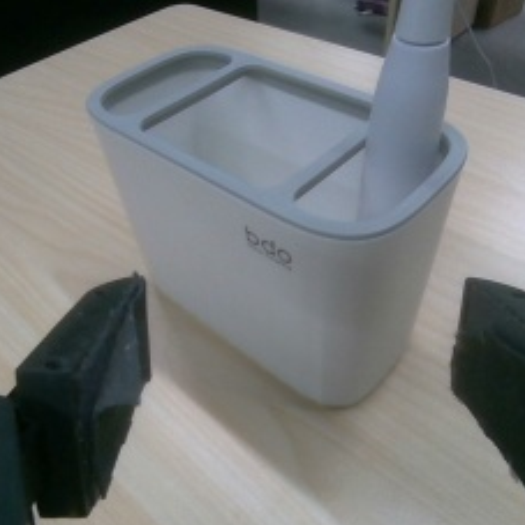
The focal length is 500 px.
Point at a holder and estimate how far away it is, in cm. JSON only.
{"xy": [264, 262], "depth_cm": 17.6}
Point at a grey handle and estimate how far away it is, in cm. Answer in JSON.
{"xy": [405, 109], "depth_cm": 15.3}
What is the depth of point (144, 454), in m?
0.22
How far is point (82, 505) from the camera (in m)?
0.07
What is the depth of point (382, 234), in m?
0.15
